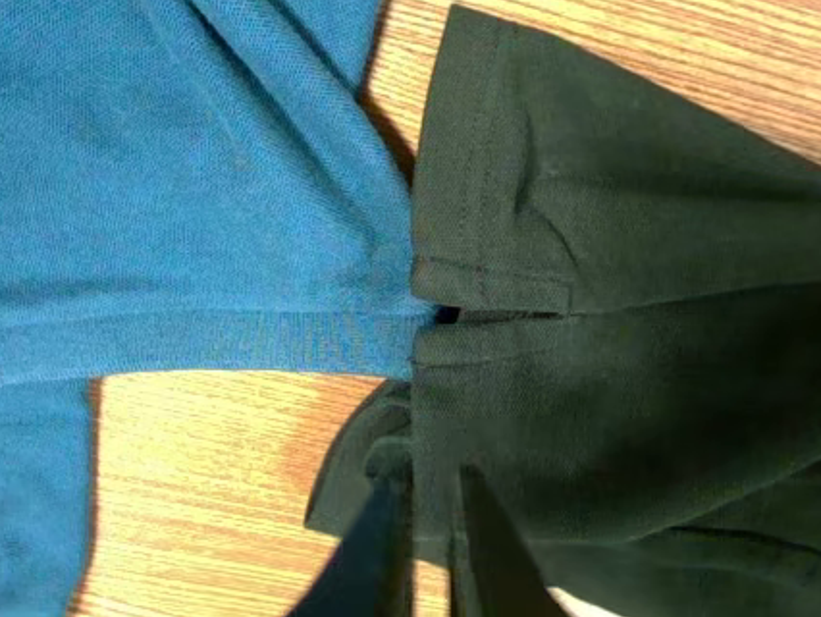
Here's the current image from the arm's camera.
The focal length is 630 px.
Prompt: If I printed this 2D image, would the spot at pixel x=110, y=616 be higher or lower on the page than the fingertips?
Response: In the 2D image, the spot at pixel x=110, y=616 appears lower than the fingertips.

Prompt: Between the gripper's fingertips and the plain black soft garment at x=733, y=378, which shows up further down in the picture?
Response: The gripper's fingertips are further down in the picture.

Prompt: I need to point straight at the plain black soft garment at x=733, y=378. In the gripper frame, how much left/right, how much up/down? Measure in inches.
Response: It's 3.7 in right and 1.7 in down.

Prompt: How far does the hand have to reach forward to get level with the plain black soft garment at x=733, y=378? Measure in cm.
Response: 8.9 cm ahead.

